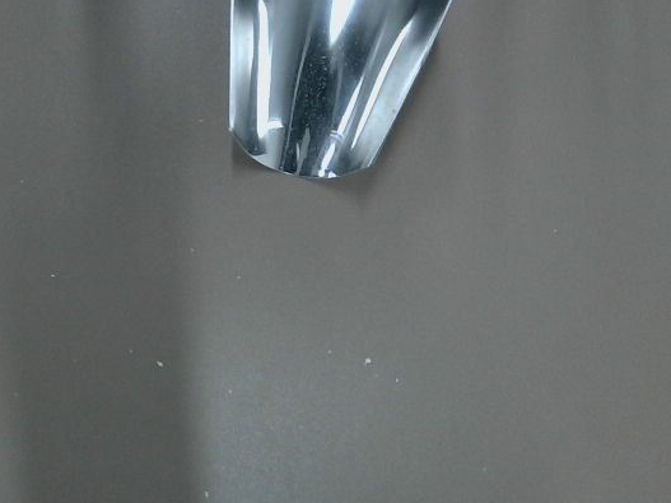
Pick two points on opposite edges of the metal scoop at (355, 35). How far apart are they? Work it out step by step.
Real size ≈ 9.1 cm
Edges: (229, 35), (437, 35)
Apparent size = 437 − 229 = 208 px
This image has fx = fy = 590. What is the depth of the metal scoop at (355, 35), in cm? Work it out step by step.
Depth = focal length × real size / apparent size = 590 × 9.1 / 208 = 25.8 cm
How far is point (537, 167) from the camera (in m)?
0.29
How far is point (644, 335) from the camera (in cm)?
28.8
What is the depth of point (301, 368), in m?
0.29
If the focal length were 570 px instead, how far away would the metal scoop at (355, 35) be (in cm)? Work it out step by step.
Depth = focal length × real size / apparent size = 570 × 9.1 / 208 = 24.9 cm
